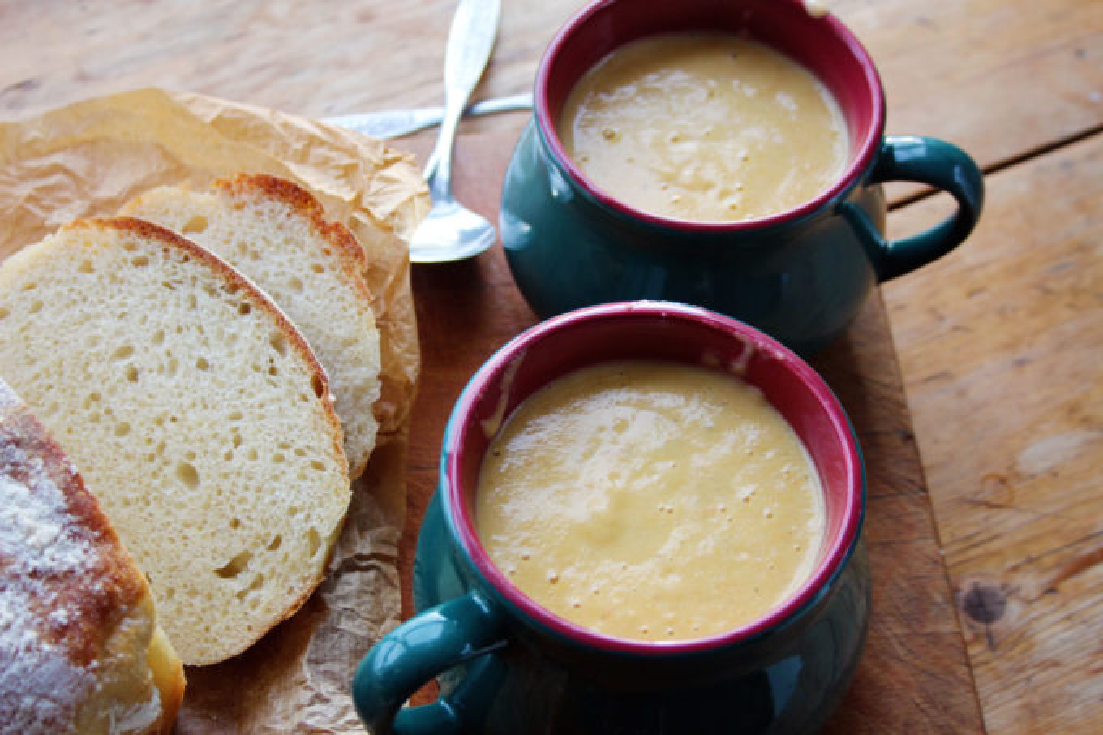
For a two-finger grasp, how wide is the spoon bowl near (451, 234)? 2.8 centimeters
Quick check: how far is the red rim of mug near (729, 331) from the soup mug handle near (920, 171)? 9.3 centimeters
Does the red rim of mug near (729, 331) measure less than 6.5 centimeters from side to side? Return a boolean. false
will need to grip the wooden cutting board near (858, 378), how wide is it 25.6 centimeters
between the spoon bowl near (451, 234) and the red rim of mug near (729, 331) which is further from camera the spoon bowl
